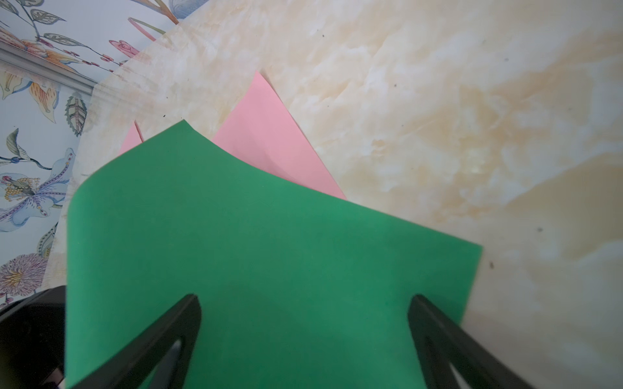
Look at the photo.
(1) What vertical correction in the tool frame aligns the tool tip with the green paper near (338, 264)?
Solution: up by 5mm
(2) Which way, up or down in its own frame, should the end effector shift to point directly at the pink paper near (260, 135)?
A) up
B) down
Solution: A
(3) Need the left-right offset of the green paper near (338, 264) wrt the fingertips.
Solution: right by 17mm
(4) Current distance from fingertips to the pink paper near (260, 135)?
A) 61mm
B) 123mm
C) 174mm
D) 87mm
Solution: B
